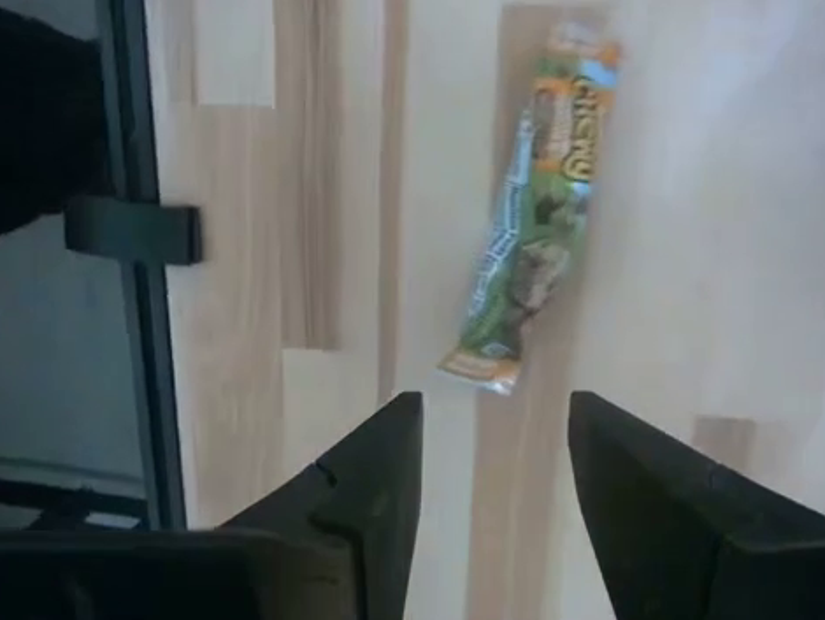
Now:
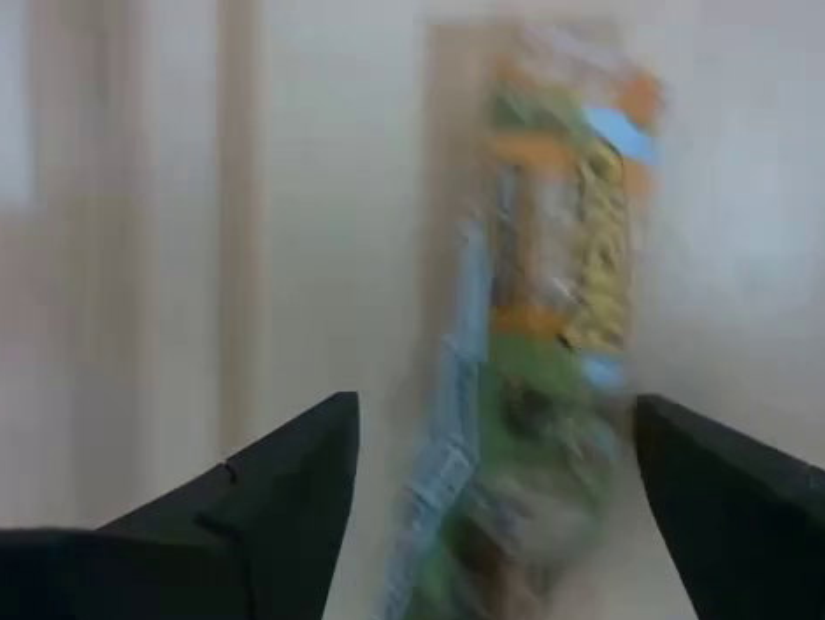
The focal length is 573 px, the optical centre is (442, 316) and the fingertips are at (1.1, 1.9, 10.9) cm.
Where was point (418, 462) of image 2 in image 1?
[487, 239]
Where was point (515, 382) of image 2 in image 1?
[539, 193]
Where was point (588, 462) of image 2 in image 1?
[573, 230]
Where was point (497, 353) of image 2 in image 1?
[532, 179]
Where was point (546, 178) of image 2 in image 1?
[559, 96]
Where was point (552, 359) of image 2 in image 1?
[557, 182]
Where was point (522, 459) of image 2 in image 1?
[540, 233]
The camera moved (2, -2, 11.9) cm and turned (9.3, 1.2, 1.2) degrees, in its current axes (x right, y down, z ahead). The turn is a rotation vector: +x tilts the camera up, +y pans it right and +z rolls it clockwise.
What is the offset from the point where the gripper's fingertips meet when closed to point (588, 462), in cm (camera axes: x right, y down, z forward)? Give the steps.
Same point in image 1: (573, 230)
Lens distortion: small
Without the rotation = (573, 230) rotated by (-9.3, -1.2, -1.2) degrees = (558, 321)
Shift in y = 321 - 462 = -141 px
Pixels from centre = 321 - 316 = 5 px
Depth = (focal length * move down - pixels from centre * move ahead) / shift = (573 * (-2) - 5 * 11.9) / (-141) = (-1146 - 59.5) / (-141) = -1205.5 / (-141) = 8.5 cm
Right of the camera = (x - centre x) * depth / focal length = (588 - 442) * 8.5 / 573 = 2.2 cm
Down from the camera = (y - centre y) * depth / focal length = (462 - 316) * 8.5 / 573 = 2.2 cm
Offset = (right, down, depth) - fingertips = (2.2, 2.2, 8.5) - (1.1, 1.9, 10.9) = (1.1, 0.3, -2.4) cm
Is that point where the fingertips would close? yes
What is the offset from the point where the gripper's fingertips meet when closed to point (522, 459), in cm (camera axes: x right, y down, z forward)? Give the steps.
Same point in image 1: (540, 233)
Lens distortion: small
Without the rotation = (540, 233) rotated by (-9.3, -1.2, -1.2) degrees = (526, 325)
Shift in y = 325 - 459 = -134 px
Pixels from centre = 325 - 316 = 9 px
Depth = (focal length * move down - pixels from centre * move ahead) / shift = (573 * (-2) - 9 * 11.9) / (-134) = (-1146 - 107.1) / (-134) = -1253.1 / (-134) = 9.4 cm
Right of the camera = (x - centre x) * depth / focal length = (522 - 442) * 9.4 / 573 = 1.3 cm
Down from the camera = (y - centre y) * depth / focal length = (459 - 316) * 9.4 / 573 = 2.3 cm
Offset = (right, down, depth) - fingertips = (1.3, 2.3, 9.4) - (1.1, 1.9, 10.9) = (0.2, 0.4, -1.5) cm
Is that point where the fingertips would close? yes
